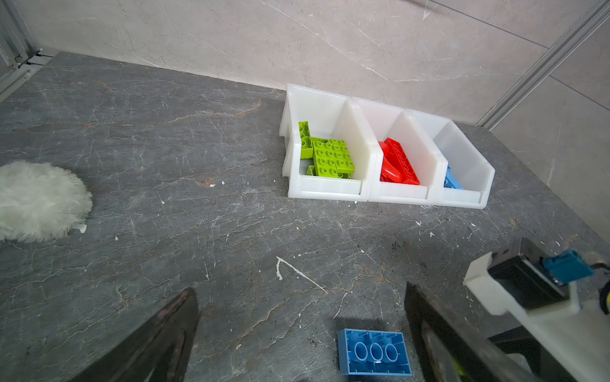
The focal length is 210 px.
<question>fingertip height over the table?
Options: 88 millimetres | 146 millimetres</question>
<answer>146 millimetres</answer>
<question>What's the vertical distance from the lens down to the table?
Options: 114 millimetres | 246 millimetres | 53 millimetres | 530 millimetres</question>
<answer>246 millimetres</answer>
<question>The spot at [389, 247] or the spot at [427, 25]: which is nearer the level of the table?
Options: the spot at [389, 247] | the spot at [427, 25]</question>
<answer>the spot at [389, 247]</answer>
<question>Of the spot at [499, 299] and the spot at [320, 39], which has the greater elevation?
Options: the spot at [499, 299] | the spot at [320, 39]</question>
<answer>the spot at [499, 299]</answer>
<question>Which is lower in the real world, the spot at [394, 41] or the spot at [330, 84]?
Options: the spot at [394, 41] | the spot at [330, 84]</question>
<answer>the spot at [330, 84]</answer>
